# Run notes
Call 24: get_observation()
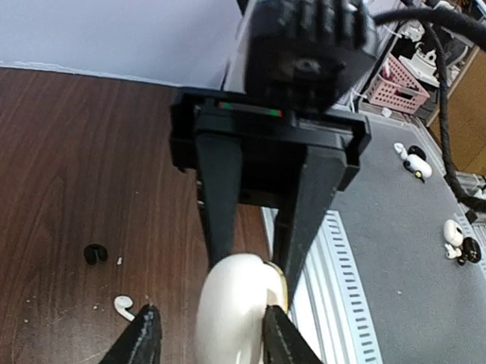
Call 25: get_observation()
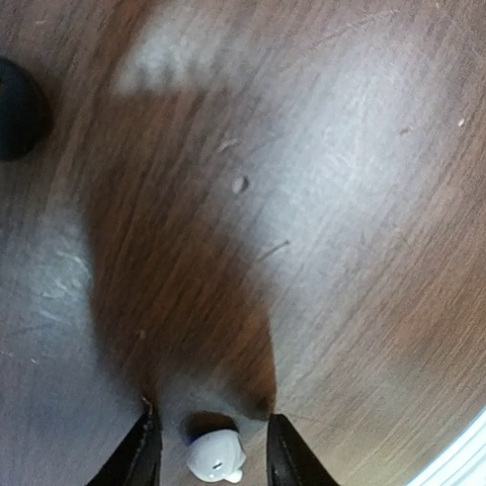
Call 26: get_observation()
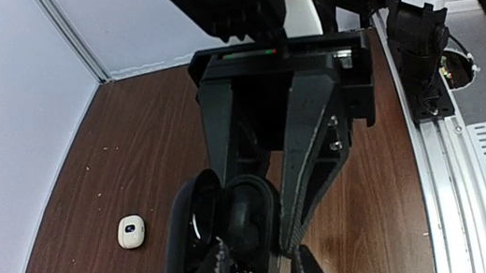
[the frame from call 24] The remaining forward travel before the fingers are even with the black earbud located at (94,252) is 19 cm.
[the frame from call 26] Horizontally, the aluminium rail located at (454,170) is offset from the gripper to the right.
